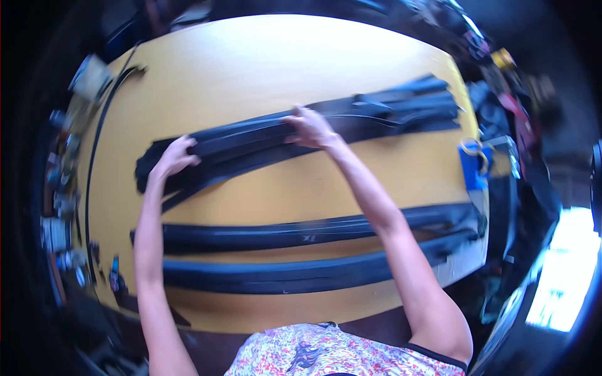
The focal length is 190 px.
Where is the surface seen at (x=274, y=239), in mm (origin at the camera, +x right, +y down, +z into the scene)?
(-101, 139, 509)

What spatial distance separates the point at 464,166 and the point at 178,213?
3.523ft

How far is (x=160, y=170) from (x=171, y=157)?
41 mm

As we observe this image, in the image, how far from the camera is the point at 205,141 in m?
0.448

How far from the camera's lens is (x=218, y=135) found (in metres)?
0.454

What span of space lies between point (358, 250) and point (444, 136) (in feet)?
1.899

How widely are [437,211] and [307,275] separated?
51.6cm

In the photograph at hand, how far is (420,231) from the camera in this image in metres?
0.566

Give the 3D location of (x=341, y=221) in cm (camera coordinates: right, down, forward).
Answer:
(8.0, 9.0, 51.4)

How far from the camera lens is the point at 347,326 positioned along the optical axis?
1.147m

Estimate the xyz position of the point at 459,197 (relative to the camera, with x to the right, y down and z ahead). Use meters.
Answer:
(0.633, 0.038, 0.646)

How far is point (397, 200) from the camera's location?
606 mm

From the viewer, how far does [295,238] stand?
20.13 inches

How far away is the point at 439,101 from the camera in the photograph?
641mm

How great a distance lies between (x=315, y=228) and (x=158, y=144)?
1.814ft

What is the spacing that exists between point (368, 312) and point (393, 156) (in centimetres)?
56.1

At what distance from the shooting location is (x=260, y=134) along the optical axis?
48.1 cm

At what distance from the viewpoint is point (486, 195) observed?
69.1cm
